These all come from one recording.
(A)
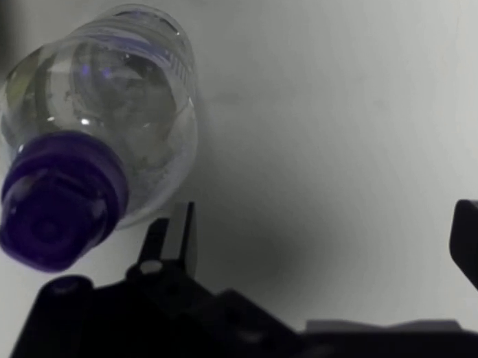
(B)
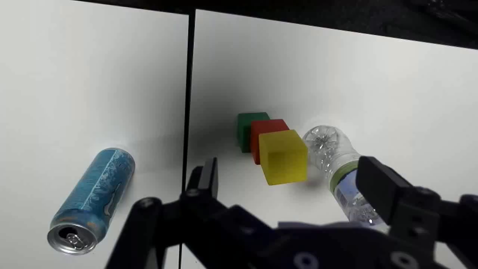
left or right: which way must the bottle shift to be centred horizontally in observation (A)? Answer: right
